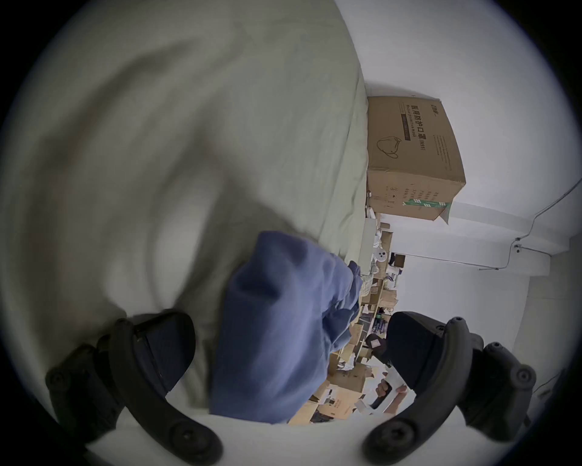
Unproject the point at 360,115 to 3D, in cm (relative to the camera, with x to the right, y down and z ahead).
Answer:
(23.2, -39.7, 46.2)

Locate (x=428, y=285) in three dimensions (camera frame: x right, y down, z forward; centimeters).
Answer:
(248.9, 92.8, 238.7)

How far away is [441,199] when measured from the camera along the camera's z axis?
661 mm

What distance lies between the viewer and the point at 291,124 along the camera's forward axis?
0.409 feet

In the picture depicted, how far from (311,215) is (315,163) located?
5.7cm

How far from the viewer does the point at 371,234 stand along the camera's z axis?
0.783 metres

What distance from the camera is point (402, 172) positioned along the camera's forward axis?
62.1cm

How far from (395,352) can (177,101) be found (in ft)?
0.515

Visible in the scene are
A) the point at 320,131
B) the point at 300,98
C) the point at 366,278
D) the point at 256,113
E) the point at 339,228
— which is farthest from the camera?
the point at 366,278

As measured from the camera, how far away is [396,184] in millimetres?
715

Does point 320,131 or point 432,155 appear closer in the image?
point 320,131

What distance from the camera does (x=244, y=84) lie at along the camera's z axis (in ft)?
0.241

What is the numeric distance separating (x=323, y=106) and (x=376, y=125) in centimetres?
78.5

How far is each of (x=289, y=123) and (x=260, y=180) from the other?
6.1cm

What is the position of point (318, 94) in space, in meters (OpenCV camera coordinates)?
(0.033, -0.168, 0.162)

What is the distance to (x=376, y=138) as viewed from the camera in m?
0.704

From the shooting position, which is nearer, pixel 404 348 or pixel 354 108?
pixel 404 348

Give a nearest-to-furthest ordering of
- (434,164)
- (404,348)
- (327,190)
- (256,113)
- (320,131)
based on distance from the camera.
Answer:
1. (404,348)
2. (256,113)
3. (320,131)
4. (327,190)
5. (434,164)

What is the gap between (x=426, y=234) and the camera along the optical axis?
7.994 ft

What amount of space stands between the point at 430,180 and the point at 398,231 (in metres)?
2.414

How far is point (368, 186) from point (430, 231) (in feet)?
8.587

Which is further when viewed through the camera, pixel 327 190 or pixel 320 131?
pixel 327 190

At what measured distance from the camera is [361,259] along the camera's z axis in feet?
2.552
